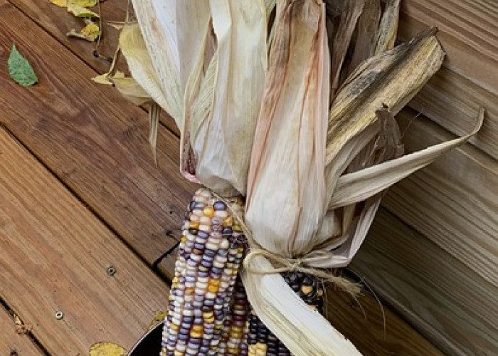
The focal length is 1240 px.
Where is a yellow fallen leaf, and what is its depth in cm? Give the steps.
Pixel: (86, 33)
Opposite edges: (67, 35), (99, 30)
Apparent size = sqrt((99 - 67)^2 + (35 - 30)^2) = 32 px
Actual size: about 3.5 cm
Depth = focal length * actual size / apparent size = 1240 * 3.5 / 32 = 135.6 cm
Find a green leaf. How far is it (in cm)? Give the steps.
Pixel: (20, 69)
Opposite edges: (11, 50), (30, 85)
Apparent size = sqrt((30 - 11)^2 + (85 - 50)^2) = 40 px
Actual size: about 4.1 cm
Depth = focal length * actual size / apparent size = 1240 * 4.1 / 40 = 127.1 cm
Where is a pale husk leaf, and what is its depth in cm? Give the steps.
Pixel: (373, 95)
Opposite edges: (326, 194), (432, 31)
Apparent size = sqrt((432 - 326)^2 + (194 - 31)^2) = 194 px
Actual size: about 13.4 cm
Depth = focal length * actual size / apparent size = 1240 * 13.4 / 194 = 85.6 cm
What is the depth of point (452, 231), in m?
0.953
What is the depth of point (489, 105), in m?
0.854
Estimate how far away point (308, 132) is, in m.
0.858
